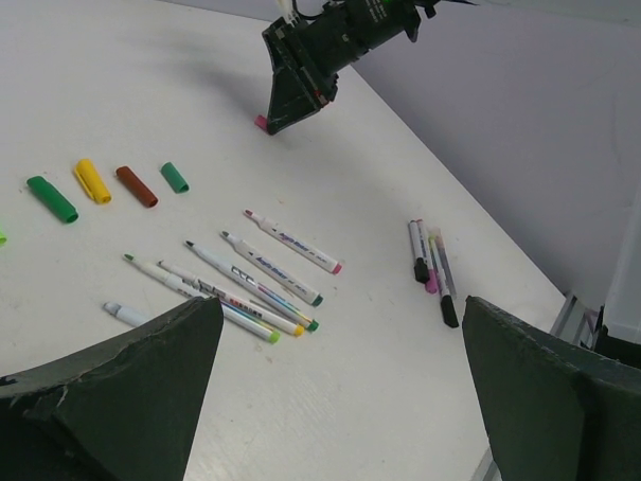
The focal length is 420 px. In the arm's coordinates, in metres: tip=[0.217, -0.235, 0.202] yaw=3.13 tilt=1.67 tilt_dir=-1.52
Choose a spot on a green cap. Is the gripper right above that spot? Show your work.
Green cap: pixel (43, 189)
Where the gripper would land: (190, 463)
Gap right in the image ~ -0.161 m
Gap up in the image ~ 0.159 m
Image right, in the arm's axes = (cos(yaw), sin(yaw)) = (cos(3.13), sin(3.13)) = (-1.000, 0.012)
Image up, in the arm's axes = (-sin(yaw), cos(yaw)) = (-0.012, -1.000)
Move = gap right * image right + gap up * image up = -0.161 * (-1.000, 0.012) + 0.159 * (-0.012, -1.000) = (0.159, -0.161) m
New position = tip + move = (0.217, -0.235) + (0.159, -0.161) = (0.376, -0.396) m
Distance to move = sqrt(0.159**2 + (-0.161)**2) = 0.226 m
Lined up (within 0.02 m)? 0.226 >= 0.02, so no
